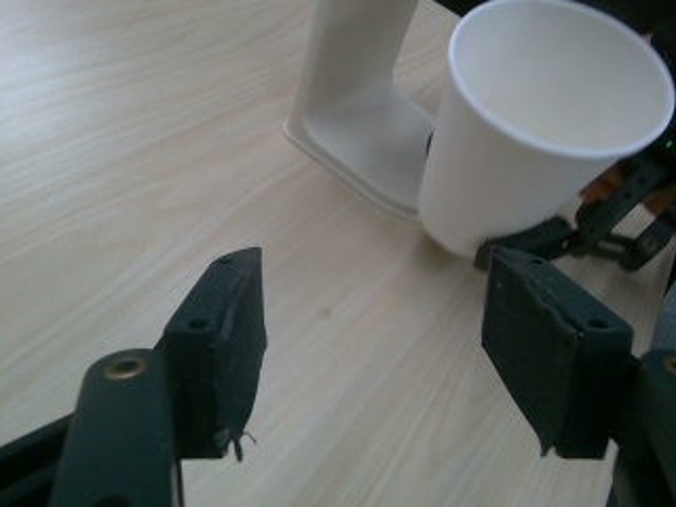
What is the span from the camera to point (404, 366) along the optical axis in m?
0.22

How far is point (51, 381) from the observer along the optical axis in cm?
17.6

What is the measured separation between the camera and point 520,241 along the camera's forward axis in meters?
0.21

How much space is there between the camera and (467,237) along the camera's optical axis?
220 millimetres

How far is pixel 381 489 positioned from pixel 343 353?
60mm

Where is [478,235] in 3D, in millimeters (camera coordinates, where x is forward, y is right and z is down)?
(216, 66, -8)

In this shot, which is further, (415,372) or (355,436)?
(415,372)

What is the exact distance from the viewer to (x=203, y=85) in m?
0.30

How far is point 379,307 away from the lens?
237 millimetres

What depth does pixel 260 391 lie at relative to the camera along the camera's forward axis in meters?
0.20

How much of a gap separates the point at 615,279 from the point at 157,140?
11.78 inches

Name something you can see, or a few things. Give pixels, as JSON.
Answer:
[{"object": "cup", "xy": [535, 127]}]

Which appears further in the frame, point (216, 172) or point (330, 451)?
point (216, 172)

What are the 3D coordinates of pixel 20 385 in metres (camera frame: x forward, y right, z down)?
(0.172, -0.122, 0.051)

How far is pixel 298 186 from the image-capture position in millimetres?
271

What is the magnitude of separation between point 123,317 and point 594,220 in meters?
0.21

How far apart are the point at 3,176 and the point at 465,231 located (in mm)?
226
